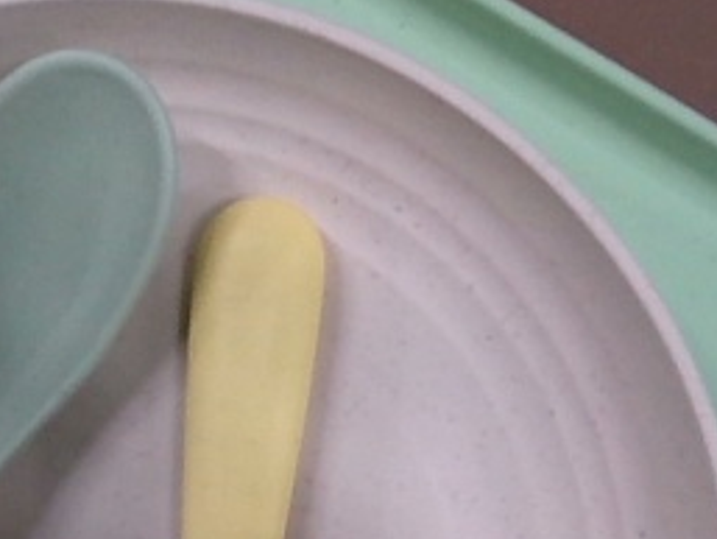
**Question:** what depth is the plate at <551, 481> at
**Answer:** 18.3 centimetres

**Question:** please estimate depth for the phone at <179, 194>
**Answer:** can't see any phone

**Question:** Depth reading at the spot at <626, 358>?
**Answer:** 17.2 centimetres

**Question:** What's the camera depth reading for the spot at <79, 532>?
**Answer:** 18.2 centimetres

